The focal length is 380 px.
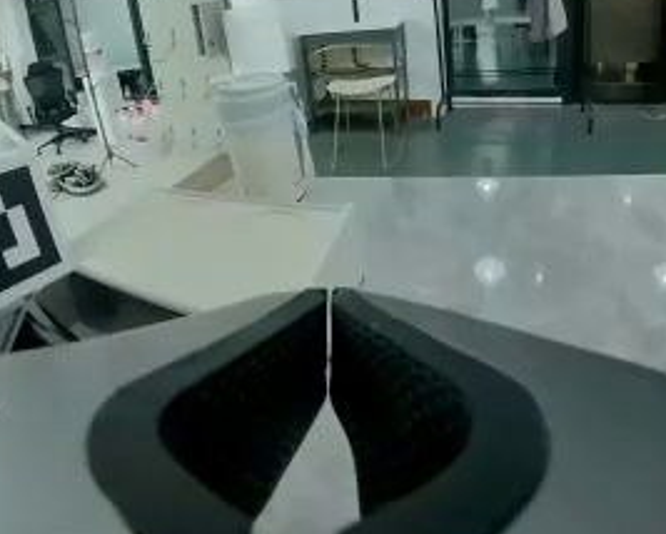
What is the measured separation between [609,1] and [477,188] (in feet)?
8.702

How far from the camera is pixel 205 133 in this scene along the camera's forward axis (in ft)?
9.337

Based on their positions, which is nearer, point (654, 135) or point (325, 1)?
point (654, 135)

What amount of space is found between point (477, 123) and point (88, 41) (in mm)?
3777

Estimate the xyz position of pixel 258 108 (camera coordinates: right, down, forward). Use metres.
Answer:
(-0.078, -0.157, 0.356)

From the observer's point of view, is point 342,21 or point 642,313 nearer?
point 642,313

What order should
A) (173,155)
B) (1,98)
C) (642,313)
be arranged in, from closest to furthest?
1. (642,313)
2. (173,155)
3. (1,98)

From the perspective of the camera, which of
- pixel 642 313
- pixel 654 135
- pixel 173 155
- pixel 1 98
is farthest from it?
pixel 1 98

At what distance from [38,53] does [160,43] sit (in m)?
2.981

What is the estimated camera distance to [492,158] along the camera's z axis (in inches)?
76.03

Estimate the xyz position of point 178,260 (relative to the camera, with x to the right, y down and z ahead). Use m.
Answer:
(-0.123, 0.000, 0.300)

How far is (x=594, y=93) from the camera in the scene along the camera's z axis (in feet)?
7.285

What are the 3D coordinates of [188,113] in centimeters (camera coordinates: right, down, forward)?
(-120.9, -118.5, 279.5)

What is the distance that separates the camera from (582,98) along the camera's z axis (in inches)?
87.56

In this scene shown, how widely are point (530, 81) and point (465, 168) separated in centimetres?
115.1

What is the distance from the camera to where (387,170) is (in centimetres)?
197.3

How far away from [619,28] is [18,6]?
658.1 centimetres

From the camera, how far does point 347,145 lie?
2279 mm

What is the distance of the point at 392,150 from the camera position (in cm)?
215.4

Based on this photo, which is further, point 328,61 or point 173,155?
point 173,155

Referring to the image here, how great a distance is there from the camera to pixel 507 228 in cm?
40.0

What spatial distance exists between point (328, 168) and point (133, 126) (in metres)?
2.235

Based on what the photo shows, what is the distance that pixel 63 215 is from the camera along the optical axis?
2.453 metres
